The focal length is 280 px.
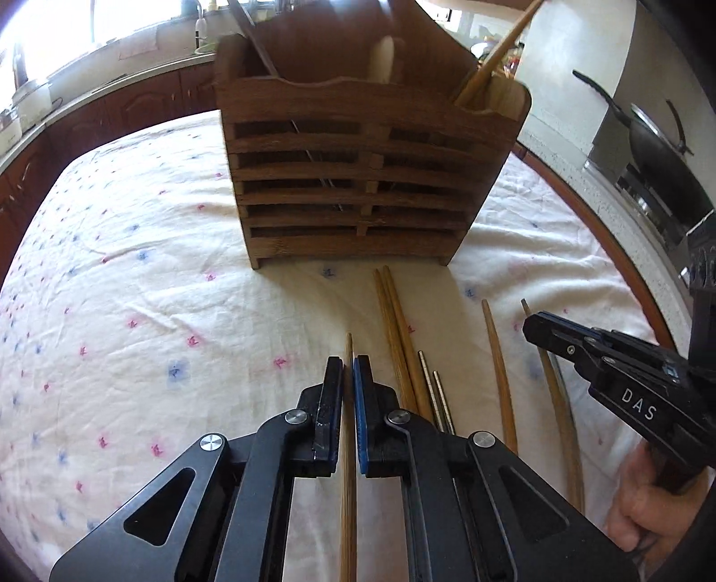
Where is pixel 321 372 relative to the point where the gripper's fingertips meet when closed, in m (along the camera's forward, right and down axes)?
(0.006, -0.012, 0.005)

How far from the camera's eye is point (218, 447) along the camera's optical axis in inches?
2.43

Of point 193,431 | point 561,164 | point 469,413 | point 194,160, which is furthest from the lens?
point 561,164

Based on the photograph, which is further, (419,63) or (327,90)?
(419,63)

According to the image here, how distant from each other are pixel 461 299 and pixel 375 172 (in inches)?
4.07

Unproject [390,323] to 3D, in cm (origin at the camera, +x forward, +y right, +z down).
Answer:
(15.8, 2.7, 1.7)

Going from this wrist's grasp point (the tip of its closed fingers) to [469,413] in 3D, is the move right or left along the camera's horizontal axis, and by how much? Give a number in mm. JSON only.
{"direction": "right", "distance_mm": 69}

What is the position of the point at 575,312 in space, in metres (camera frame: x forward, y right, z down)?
(0.186, 0.210, 0.017)

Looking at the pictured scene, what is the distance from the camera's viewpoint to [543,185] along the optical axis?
32.8cm

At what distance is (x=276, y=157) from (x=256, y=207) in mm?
33

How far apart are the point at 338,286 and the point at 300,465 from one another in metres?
0.117

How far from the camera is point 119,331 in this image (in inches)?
5.04

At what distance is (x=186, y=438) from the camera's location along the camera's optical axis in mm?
106

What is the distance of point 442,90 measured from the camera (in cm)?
12.9

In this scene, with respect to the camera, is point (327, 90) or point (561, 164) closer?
point (327, 90)

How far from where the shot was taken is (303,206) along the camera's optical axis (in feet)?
0.462

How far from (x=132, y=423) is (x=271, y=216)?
0.137 meters

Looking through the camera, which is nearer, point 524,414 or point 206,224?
point 524,414

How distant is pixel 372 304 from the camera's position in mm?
164

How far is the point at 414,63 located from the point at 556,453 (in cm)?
25.6

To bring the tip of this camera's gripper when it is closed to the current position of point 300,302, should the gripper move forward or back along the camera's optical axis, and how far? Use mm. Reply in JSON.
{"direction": "forward", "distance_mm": 29}

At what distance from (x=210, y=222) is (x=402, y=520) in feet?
0.748

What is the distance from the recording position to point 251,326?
0.146 meters

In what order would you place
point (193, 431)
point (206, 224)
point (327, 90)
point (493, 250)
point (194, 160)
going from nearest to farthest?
point (327, 90) < point (193, 431) < point (206, 224) < point (493, 250) < point (194, 160)

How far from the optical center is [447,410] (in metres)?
0.130

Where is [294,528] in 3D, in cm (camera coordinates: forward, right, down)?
(9.0, -2.3, 10.5)

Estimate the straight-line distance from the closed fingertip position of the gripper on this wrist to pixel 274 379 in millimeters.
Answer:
36
